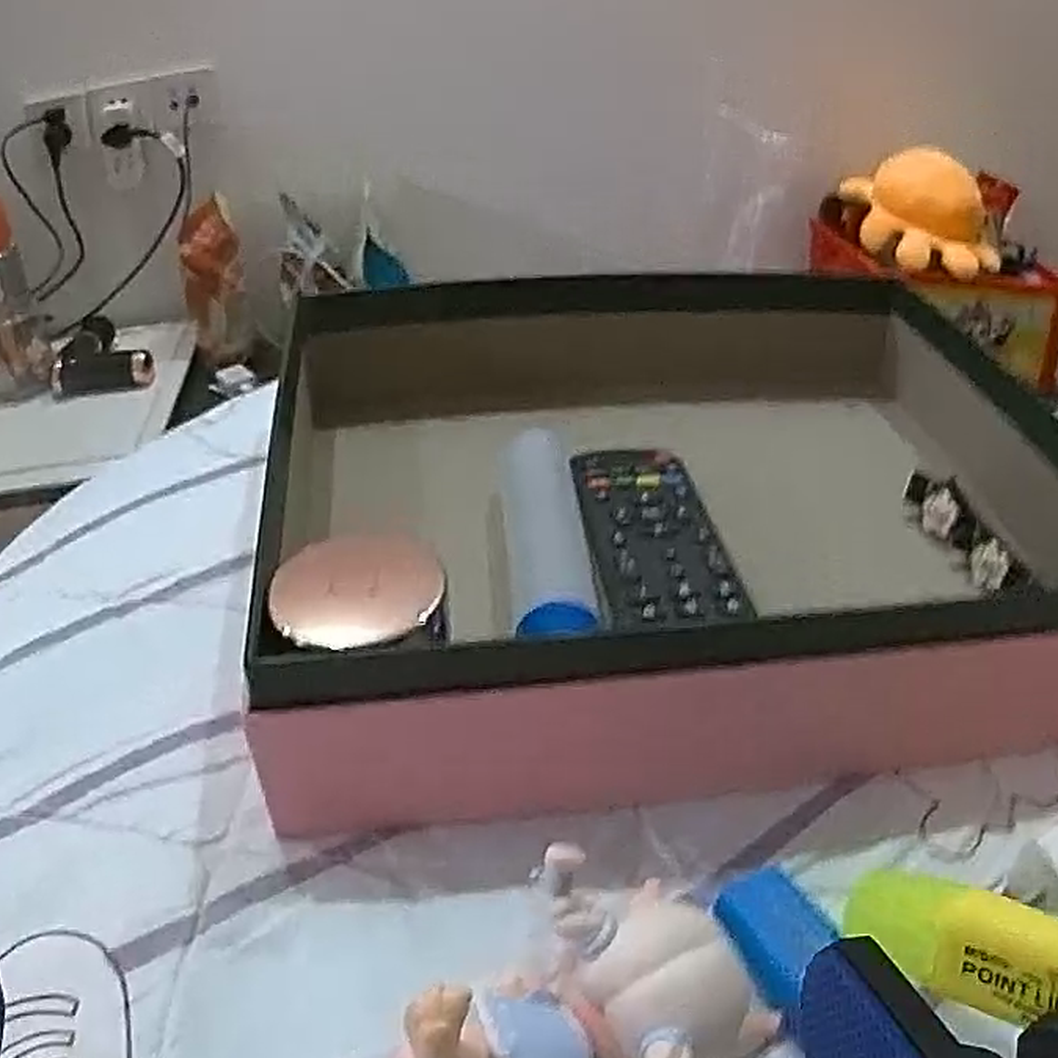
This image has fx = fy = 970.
The doll stays where it is. Does the tube need to move up or down in the image to get there?
Options: down | up
down
what sideways direction should the round tin seen at (358,589) move in to be centred in the image horizontally?
Options: left | right
right
is the round tin seen at (358,589) left or right of the tube in this picture?
Options: right | left
left
Along the horizontal axis of the image, is the doll left or right of the round tin seen at (358,589)?
Options: left | right
right
Is the remote found to the left or right of the round tin seen at (358,589) in this wrist-cam image?
Options: left | right
right
On the screen, which way vertically is the remote from the doll? Up or down?
Options: down | up
up
quick depth q: does the remote need to go farther from the cam or closer to the cam to get to the doll?
Options: farther | closer
closer
Is the round tin seen at (358,589) too wide to fit between the fingers when they open to 0.058 m?
Options: No | Yes
No
